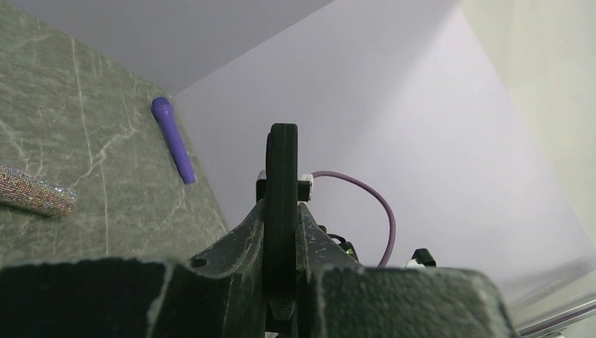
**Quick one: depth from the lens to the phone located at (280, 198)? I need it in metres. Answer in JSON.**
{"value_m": 0.12}

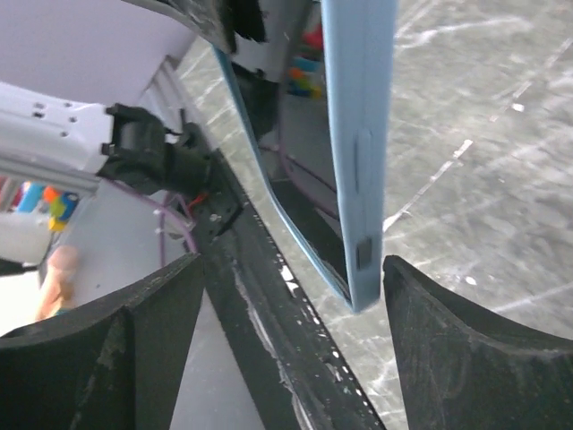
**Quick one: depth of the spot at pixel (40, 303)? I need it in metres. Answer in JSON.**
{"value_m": 0.78}

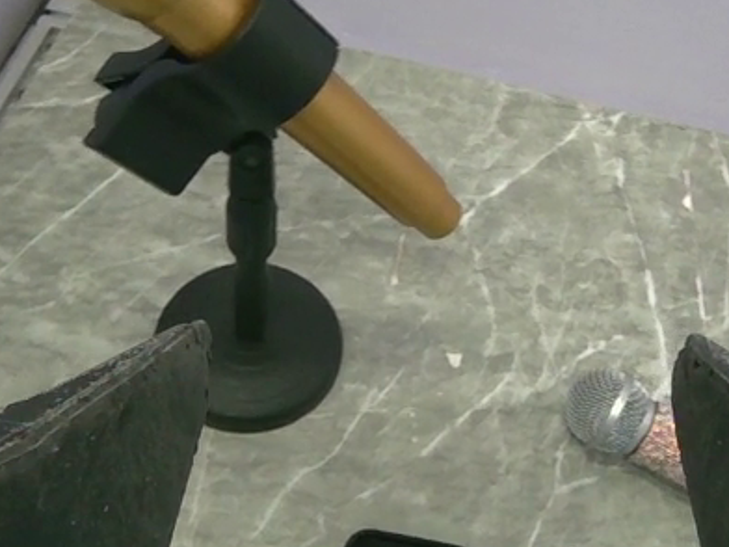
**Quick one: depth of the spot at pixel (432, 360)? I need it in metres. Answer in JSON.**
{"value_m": 0.51}

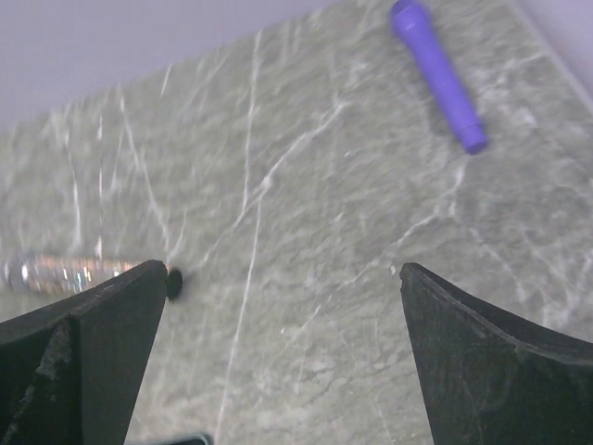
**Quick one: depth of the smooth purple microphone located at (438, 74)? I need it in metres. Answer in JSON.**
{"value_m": 0.46}

